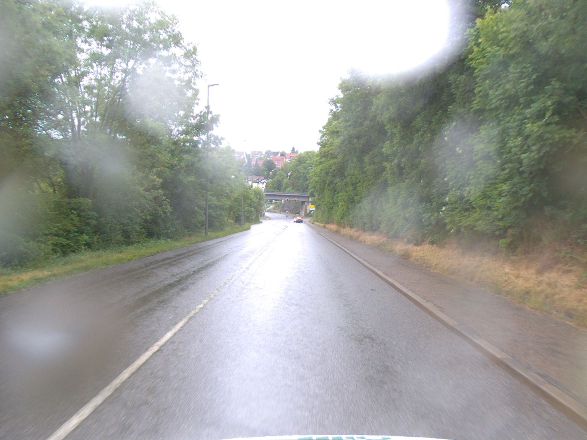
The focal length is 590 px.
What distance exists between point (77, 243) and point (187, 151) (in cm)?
1506

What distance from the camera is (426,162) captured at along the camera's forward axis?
23.1 metres

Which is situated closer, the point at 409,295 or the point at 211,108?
the point at 409,295

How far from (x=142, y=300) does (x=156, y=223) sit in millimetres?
22569

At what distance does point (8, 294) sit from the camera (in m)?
11.6

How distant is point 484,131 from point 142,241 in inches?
739

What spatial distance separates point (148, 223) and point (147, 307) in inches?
905

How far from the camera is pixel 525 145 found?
13041mm

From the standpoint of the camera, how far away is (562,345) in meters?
6.99

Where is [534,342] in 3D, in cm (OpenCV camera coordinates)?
(290, 141, 704)

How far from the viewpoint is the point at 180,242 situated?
105ft

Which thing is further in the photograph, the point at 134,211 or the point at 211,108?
the point at 211,108

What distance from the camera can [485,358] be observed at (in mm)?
6484

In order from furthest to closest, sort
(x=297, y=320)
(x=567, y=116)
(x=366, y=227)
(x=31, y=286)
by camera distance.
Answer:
(x=366, y=227), (x=31, y=286), (x=567, y=116), (x=297, y=320)

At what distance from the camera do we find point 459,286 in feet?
44.0

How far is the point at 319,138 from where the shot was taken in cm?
6159

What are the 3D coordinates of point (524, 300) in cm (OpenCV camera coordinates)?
(443, 147, 1124)

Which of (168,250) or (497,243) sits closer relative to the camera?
(497,243)

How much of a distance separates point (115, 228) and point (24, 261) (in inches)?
300

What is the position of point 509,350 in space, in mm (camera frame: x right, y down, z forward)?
(2423, 1397, 6590)

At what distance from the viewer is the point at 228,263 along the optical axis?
18877 mm

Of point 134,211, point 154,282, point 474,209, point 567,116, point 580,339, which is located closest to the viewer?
point 580,339

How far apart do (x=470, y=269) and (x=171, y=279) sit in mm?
7839
